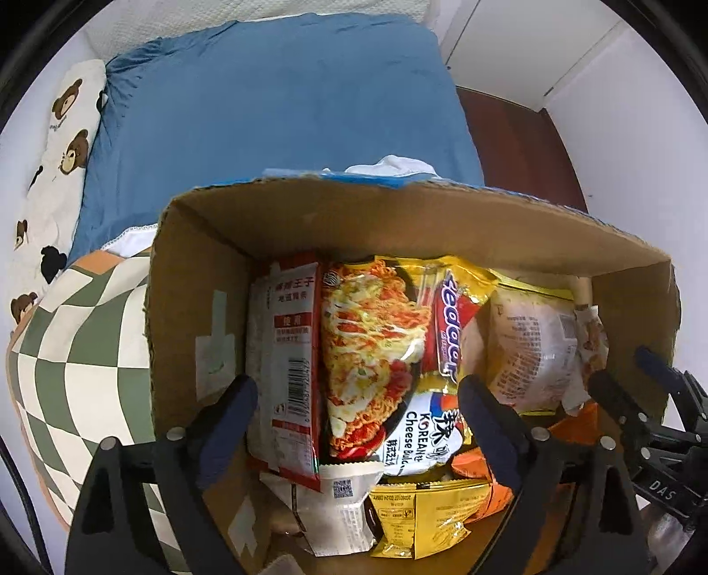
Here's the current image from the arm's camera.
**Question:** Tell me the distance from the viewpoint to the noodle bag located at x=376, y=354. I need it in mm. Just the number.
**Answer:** 122

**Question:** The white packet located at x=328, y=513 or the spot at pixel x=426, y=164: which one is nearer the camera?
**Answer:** white packet located at x=328, y=513

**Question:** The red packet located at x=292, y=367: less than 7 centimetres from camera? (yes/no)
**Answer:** No.

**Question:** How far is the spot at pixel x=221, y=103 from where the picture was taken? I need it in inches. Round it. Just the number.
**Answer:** 20

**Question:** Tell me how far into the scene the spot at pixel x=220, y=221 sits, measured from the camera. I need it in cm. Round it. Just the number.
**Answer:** 9

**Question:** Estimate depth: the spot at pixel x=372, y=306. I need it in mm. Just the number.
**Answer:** 123

